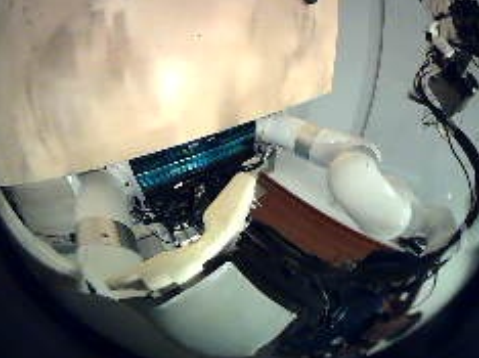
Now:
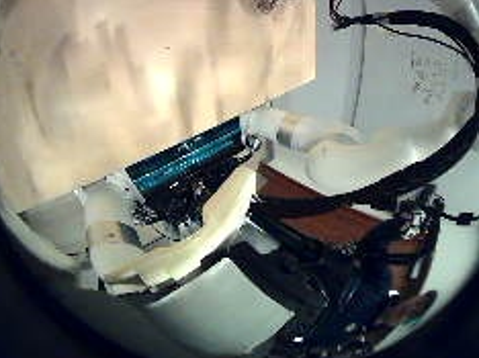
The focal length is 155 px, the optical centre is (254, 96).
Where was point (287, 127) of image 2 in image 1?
[306, 137]
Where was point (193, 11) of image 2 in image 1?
[224, 3]
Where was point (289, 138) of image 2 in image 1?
[308, 148]
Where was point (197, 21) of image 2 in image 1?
[227, 14]
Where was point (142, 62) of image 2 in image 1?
[164, 48]
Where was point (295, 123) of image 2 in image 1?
[314, 134]
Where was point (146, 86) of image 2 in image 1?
[165, 75]
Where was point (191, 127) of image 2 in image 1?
[206, 126]
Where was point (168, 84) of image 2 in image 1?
[189, 77]
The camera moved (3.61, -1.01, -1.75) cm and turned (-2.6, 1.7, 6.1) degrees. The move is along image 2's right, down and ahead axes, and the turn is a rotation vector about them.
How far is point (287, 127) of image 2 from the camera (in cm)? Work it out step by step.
Match in image 1: (306, 137)
Lens distortion: small
Without the rotation = (306, 137) rotated by (2.6, -1.7, -6.1) degrees = (304, 124)
Parallax in x = 304 − 287 = 17 px
Pixels from centre = 304 − 254 = 50 px
Depth = (focal length × move right − pixels from centre × move ahead) / parallax = (155 × 3.61 − 50 × (-1.75)) / 17 = (559.55 − (-87.5)) / 17 = 647.05 / 17 = 38.1 cm
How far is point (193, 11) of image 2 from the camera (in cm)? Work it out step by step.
Match in image 1: (224, 3)
Lens distortion: too large to triangulate
Depth by eye ≈ 25.7 cm
